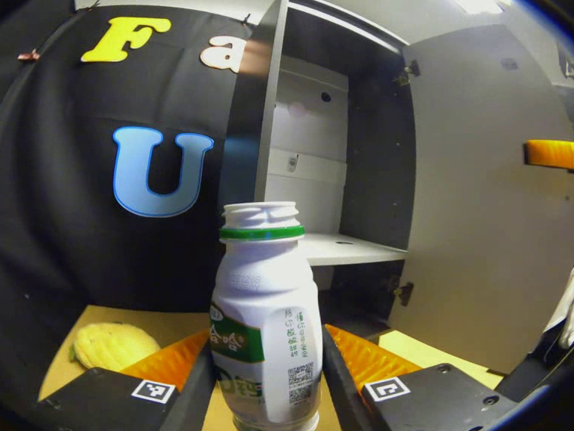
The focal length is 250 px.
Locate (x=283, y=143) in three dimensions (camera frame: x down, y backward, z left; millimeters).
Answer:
(-211, -599, 7)

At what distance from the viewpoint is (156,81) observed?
1.965ft

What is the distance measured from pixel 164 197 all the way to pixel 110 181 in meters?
0.18

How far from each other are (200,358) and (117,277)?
0.68 meters

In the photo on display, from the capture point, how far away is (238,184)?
38.1cm

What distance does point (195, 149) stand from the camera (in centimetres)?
68.1

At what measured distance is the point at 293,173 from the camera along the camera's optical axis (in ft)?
2.03

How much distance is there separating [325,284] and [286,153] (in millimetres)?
453

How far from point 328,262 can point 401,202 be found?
27.0 cm

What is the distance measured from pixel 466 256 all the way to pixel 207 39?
3.739ft

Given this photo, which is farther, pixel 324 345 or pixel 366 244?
pixel 366 244

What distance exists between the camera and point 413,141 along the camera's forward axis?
479mm

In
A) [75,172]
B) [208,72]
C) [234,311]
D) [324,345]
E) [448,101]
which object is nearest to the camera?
[234,311]

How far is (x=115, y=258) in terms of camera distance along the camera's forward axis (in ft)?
1.88

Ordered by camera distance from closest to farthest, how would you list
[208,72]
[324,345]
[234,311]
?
[234,311], [324,345], [208,72]

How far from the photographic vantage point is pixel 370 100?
609 millimetres

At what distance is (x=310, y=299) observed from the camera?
103mm

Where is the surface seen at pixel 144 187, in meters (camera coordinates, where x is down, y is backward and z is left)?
(-0.094, -0.607, 0.409)

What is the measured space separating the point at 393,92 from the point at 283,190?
0.43 m

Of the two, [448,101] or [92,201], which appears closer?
[448,101]

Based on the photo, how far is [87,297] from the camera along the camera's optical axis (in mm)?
531

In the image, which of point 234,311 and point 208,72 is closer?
point 234,311

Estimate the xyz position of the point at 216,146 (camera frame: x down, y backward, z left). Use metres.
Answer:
(-0.249, -0.711, 0.220)
